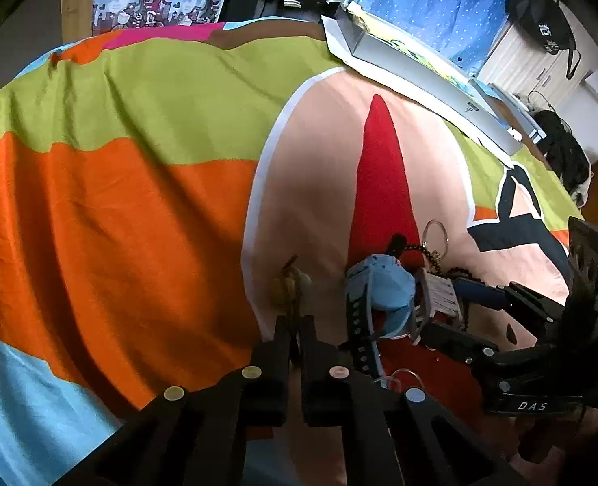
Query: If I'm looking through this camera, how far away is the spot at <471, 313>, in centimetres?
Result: ~21.7 cm
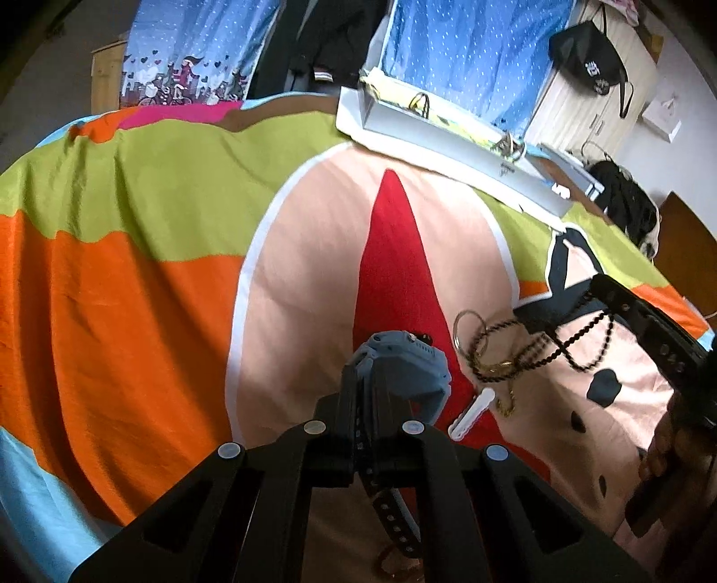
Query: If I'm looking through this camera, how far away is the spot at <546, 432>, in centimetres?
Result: ~18.0 cm
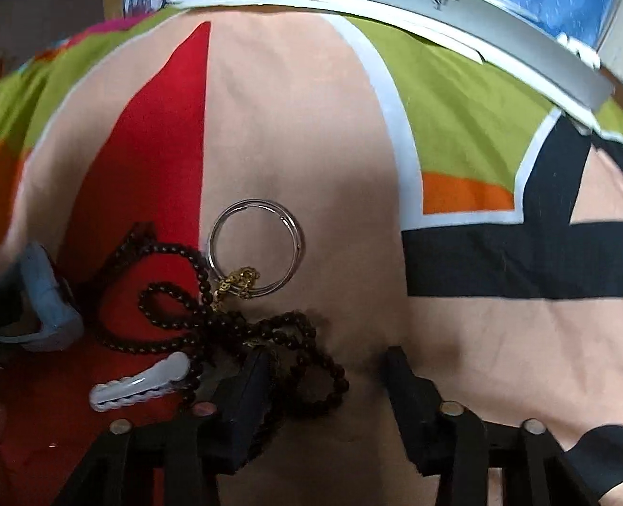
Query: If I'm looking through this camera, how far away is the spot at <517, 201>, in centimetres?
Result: ~12.4 cm
